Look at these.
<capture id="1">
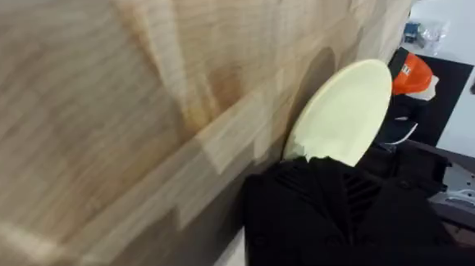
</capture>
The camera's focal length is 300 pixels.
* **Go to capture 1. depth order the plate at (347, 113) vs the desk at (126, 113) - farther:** The plate
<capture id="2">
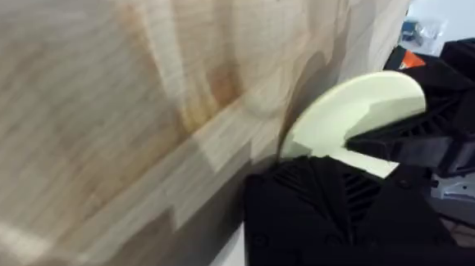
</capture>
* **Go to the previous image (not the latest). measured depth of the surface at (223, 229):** 15 centimetres
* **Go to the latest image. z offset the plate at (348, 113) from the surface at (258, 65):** 6 centimetres
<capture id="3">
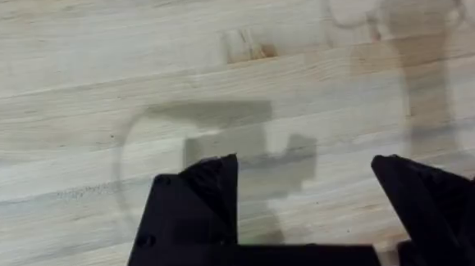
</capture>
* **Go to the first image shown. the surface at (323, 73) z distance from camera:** 22 centimetres
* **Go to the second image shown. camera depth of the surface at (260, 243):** 12 centimetres
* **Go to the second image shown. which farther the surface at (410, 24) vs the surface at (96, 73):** The surface at (410, 24)
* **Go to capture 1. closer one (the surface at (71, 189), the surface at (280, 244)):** The surface at (71, 189)
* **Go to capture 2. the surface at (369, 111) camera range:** 20 centimetres
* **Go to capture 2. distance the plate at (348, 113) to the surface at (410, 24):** 233 centimetres
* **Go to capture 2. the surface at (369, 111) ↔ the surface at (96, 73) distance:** 18 centimetres
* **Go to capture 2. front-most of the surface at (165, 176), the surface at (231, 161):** The surface at (165, 176)
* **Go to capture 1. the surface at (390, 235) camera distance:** 13 centimetres
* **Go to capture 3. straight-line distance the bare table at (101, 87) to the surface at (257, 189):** 26 centimetres
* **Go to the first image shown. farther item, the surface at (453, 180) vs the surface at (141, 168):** The surface at (453, 180)
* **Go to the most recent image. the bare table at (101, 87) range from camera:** 42 centimetres
